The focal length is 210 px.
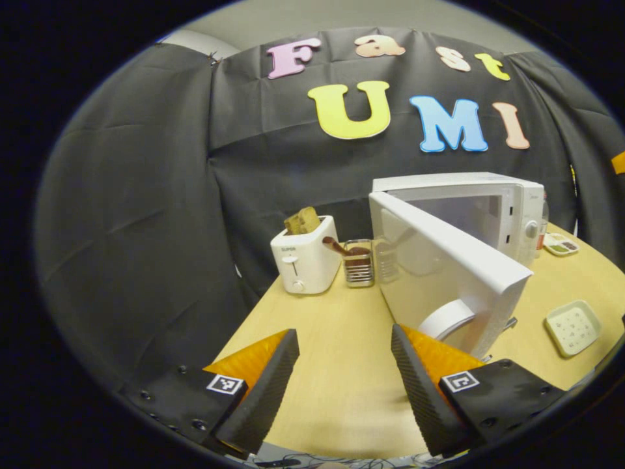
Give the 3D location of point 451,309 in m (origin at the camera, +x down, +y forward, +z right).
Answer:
(0.064, 0.120, 0.101)

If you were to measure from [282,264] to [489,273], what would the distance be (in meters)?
0.47

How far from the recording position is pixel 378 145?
29.04 inches

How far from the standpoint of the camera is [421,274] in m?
0.20

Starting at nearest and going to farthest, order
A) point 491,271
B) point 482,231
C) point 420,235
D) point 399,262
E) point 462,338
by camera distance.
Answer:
point 491,271
point 462,338
point 420,235
point 399,262
point 482,231

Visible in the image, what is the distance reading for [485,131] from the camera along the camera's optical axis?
59.5 cm

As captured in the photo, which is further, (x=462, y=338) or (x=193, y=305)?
(x=193, y=305)

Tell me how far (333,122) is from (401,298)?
78.4 cm

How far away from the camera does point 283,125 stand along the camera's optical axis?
761 millimetres

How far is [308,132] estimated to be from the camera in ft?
2.49

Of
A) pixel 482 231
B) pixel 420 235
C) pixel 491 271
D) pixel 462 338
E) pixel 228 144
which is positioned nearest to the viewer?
pixel 491 271

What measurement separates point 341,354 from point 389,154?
31.19 inches

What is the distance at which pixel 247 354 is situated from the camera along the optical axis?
0.10 metres

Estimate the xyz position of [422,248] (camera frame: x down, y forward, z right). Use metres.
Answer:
(0.016, 0.188, 0.110)

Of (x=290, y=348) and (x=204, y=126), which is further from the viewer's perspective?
(x=204, y=126)

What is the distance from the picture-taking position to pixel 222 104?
0.75 metres

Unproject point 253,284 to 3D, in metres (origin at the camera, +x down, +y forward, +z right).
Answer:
(0.274, 0.974, -0.296)

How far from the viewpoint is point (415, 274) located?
220mm

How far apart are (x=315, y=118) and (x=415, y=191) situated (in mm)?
611

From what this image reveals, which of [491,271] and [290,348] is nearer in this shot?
[491,271]

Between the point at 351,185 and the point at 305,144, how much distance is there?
0.27 m

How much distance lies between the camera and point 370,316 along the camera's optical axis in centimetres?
41.3

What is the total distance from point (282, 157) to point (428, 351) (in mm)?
852
